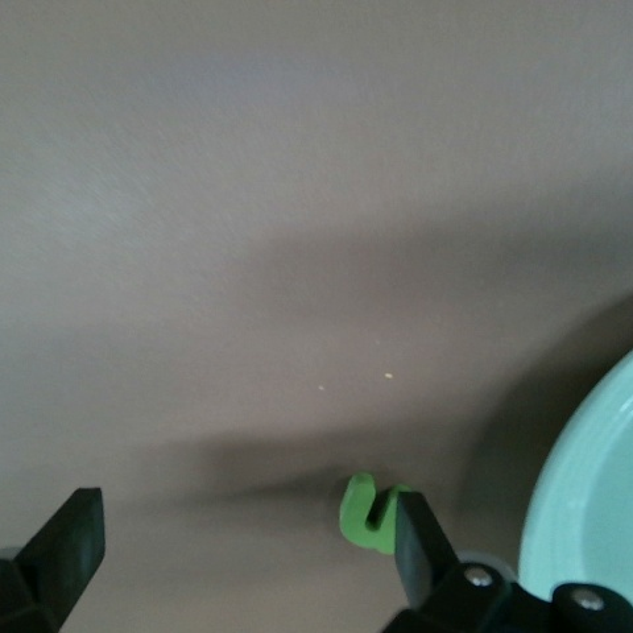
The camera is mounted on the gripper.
Which horizontal and vertical shift centers the end effector on the blue plate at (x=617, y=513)?
[1] right by 11.9 cm, then down by 0.4 cm
[2] left by 11.9 cm, then down by 0.4 cm
-> 1
